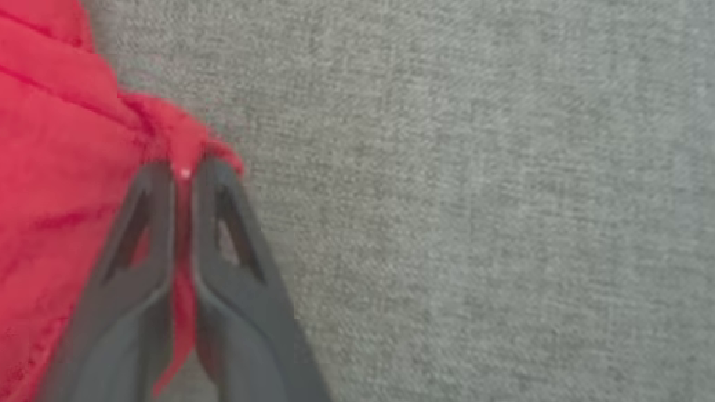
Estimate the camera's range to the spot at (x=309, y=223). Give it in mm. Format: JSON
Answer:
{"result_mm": 114}
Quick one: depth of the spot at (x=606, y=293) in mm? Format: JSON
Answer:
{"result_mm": 121}
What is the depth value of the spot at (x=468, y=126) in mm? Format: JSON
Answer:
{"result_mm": 121}
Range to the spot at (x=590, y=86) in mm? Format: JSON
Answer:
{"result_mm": 126}
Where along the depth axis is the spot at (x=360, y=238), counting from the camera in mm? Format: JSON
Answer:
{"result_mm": 115}
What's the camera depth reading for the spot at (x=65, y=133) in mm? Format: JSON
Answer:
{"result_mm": 106}
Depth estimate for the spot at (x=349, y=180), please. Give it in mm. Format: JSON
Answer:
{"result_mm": 116}
